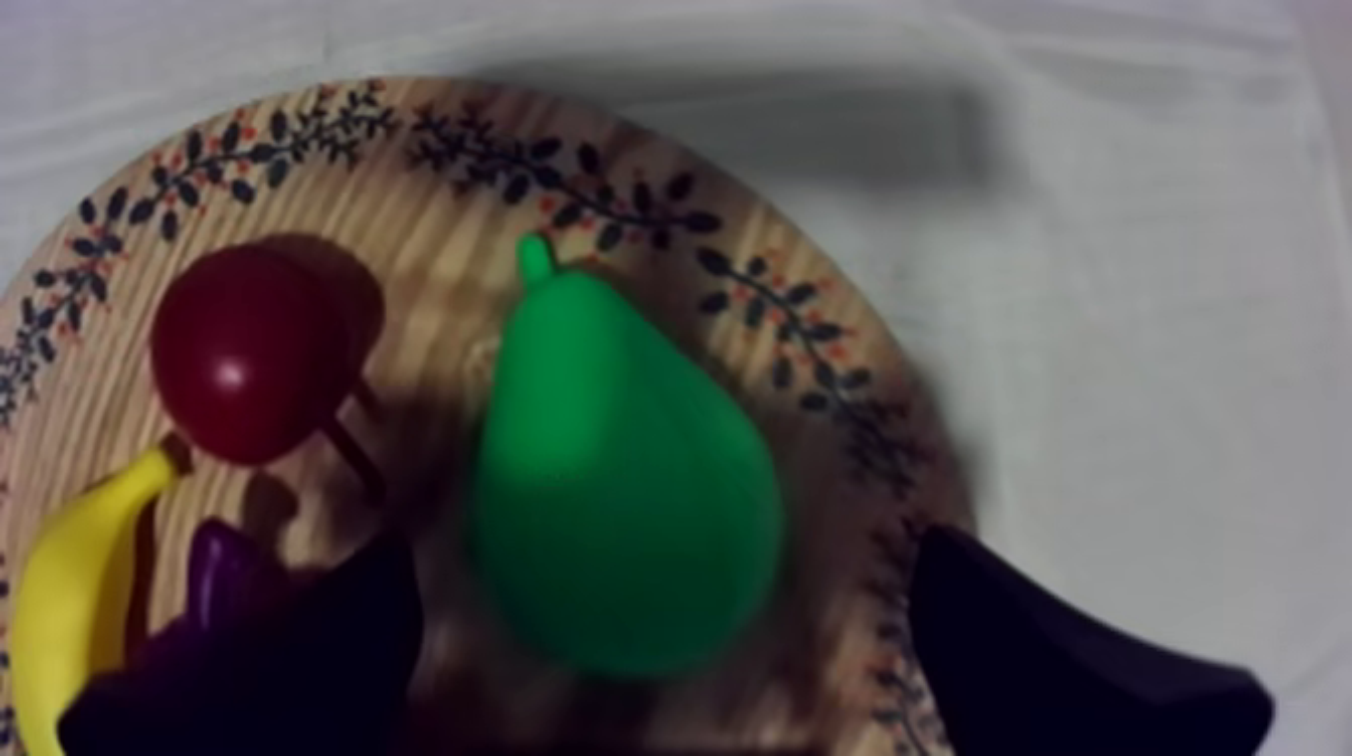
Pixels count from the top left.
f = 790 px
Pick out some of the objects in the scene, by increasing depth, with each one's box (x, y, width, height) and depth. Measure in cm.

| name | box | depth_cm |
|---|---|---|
| green toy pear | [471, 235, 314, 443] | 12.9 |
| red toy cherry | [151, 245, 229, 244] | 13.1 |
| yellow toy banana | [10, 446, 167, 310] | 13.8 |
| round wooden board | [0, 78, 966, 676] | 16.8 |

